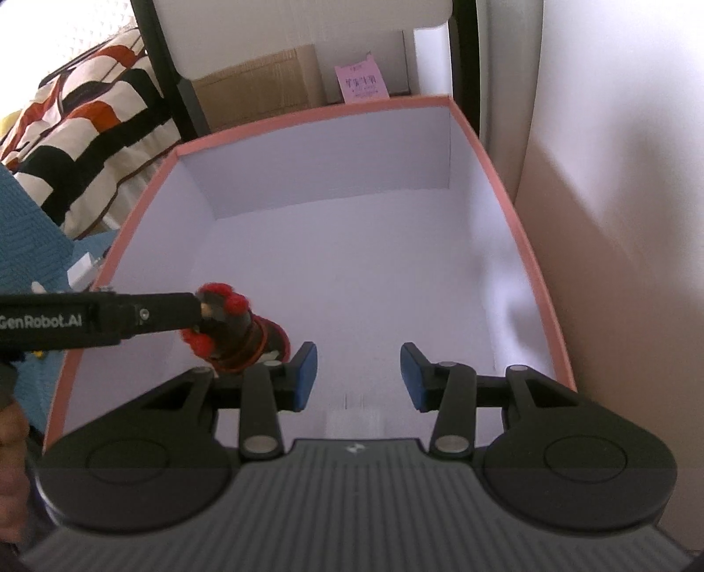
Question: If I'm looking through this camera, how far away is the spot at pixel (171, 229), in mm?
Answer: 300 mm from the camera.

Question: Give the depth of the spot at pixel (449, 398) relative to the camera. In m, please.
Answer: Approximately 0.074 m.

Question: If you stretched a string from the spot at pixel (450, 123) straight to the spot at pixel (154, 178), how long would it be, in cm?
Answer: They're about 30.3 cm apart.

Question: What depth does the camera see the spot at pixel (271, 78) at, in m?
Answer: Depth: 0.776 m.

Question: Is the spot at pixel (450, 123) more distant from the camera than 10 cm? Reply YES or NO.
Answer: YES

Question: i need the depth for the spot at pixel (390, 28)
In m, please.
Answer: Around 0.258 m.

